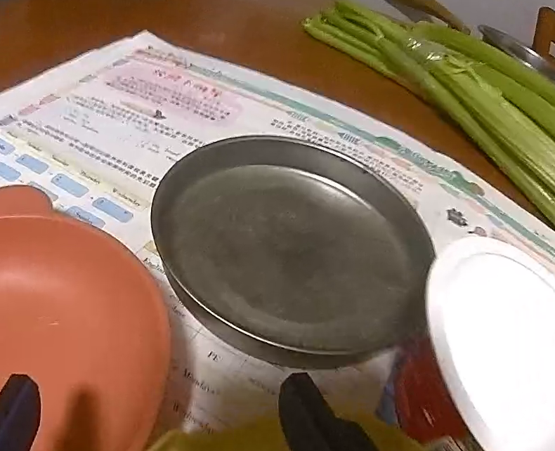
What's the z-distance of pixel (485, 308) from the camera? Answer in a sentence. -> The distance between the camera and pixel (485, 308) comes out to 15.3cm.
What's the z-distance of pixel (449, 270) from the camera? Answer in a sentence. -> The distance between the camera and pixel (449, 270) comes out to 15.1cm.
What's the z-distance of pixel (106, 107) from the camera? Answer in a sentence. -> The distance between the camera and pixel (106, 107) comes out to 26.8cm.
What's the z-distance of pixel (240, 22) from the camera? Answer in a sentence. -> The distance between the camera and pixel (240, 22) comes out to 44.3cm.
What's the z-distance of pixel (5, 174) from the camera? Answer in a sentence. -> The distance between the camera and pixel (5, 174) comes out to 20.2cm.
What's the z-distance of pixel (356, 225) from the camera? Answer in a sentence. -> The distance between the camera and pixel (356, 225) comes out to 23.6cm.
How far away from the viewer does pixel (140, 158) sit? Answer in a sentence. -> The z-distance from the camera to pixel (140, 158) is 23.7cm.
